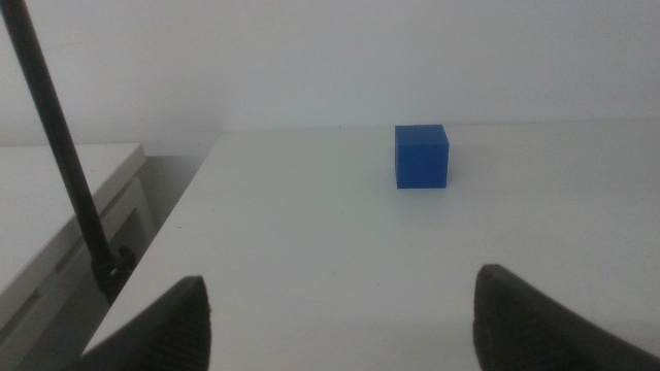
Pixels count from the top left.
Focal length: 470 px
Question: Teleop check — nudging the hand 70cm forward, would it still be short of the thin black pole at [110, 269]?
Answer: No

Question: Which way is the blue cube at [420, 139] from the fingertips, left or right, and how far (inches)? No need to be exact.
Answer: 3in right

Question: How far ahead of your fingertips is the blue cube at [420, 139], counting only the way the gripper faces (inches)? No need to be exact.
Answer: 13in

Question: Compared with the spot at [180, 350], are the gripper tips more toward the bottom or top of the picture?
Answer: Top

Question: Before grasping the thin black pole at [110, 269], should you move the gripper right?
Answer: No

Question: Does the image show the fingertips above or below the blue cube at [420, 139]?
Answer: Below

